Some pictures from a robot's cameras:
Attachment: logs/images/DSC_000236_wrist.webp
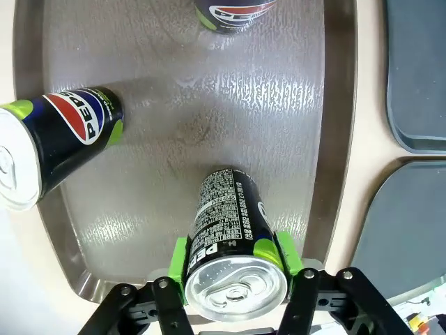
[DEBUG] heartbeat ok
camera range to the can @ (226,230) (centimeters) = 12.1
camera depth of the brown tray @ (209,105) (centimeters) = 19.7
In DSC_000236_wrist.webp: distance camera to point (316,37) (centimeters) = 18.0
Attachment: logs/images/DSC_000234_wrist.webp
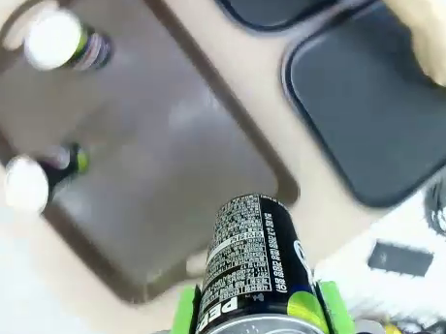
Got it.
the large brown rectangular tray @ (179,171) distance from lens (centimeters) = 42.4
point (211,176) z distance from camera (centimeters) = 42.7
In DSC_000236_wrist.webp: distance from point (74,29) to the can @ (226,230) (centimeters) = 20.0
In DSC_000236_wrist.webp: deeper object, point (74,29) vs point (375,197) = point (375,197)
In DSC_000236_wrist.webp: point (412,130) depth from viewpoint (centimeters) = 21.5
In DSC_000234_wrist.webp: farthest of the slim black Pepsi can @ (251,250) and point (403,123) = point (403,123)
